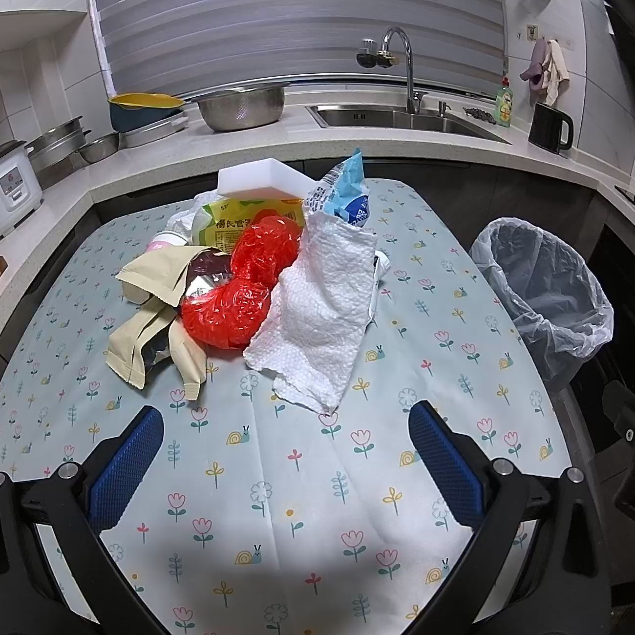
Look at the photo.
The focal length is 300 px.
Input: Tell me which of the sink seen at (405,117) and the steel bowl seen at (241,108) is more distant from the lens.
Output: sink
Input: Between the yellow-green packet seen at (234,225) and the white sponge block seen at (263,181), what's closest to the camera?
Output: white sponge block
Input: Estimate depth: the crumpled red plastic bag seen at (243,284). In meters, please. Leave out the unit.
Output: 0.267
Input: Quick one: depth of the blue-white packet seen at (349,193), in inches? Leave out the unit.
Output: 10.5
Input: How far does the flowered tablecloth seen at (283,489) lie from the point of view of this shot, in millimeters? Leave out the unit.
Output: 196
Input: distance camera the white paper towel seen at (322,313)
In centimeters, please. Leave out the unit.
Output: 23.8
